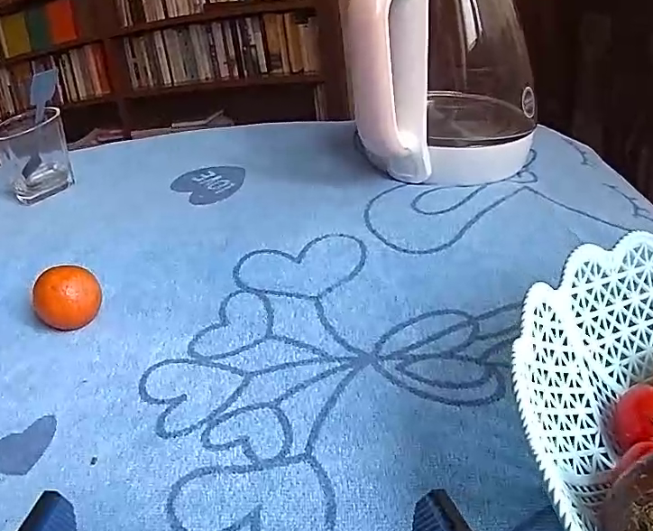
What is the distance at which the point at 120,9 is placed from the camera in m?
1.844

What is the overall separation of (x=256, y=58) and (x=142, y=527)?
1892mm

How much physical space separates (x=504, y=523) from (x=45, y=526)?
0.147 meters

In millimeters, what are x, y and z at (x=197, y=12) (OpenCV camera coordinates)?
(-421, -918, 1801)

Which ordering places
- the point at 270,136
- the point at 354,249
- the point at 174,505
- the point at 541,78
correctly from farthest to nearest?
the point at 541,78, the point at 270,136, the point at 354,249, the point at 174,505

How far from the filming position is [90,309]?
0.280 meters

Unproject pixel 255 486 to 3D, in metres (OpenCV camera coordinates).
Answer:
(-0.024, 0.079, 0.188)

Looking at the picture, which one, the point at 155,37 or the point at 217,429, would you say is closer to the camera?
the point at 217,429

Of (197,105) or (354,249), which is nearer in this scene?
(354,249)

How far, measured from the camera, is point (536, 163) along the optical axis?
1.452ft

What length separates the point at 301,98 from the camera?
6.363 feet

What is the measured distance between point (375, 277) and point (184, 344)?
108mm

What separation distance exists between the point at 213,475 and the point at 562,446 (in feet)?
0.420

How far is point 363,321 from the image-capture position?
0.269m

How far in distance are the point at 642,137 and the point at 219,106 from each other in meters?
1.488

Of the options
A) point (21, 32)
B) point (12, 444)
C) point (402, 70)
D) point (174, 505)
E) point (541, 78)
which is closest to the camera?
point (174, 505)

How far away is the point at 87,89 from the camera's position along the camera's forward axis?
80.64 inches

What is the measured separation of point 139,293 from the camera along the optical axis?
0.306 metres

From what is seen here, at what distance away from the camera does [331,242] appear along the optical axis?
1.092 ft

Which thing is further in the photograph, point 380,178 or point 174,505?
point 380,178

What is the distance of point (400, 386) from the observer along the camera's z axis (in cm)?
23.0

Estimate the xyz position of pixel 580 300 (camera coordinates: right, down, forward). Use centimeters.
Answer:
(10.6, 1.1, 21.3)

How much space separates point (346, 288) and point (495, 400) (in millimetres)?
104
